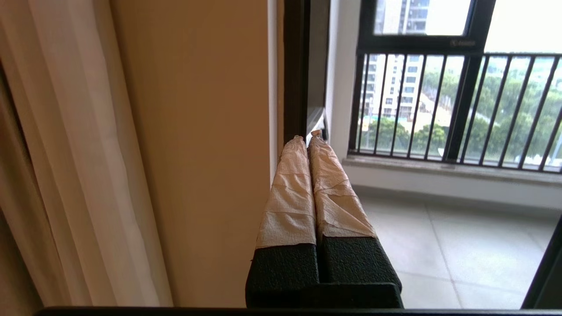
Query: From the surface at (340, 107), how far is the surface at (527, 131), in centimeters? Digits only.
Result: 137.6
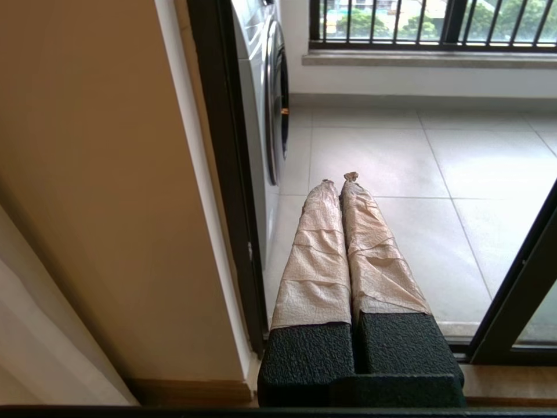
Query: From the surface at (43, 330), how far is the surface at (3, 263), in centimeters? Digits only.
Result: 16.5
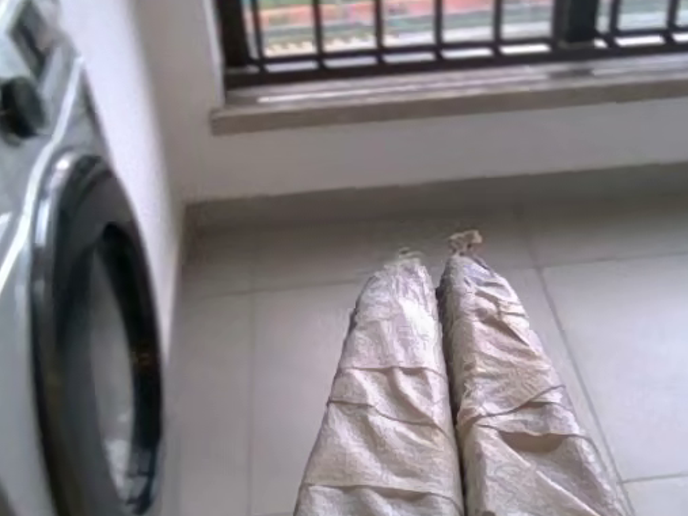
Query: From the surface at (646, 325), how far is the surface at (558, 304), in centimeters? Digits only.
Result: 18.2
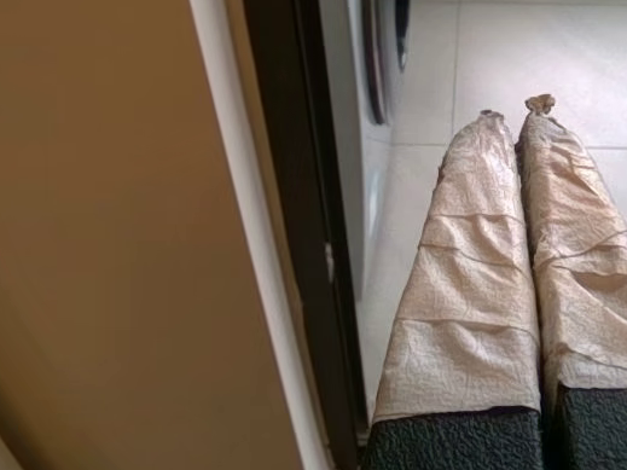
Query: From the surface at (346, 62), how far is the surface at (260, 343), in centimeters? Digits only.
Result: 40.7
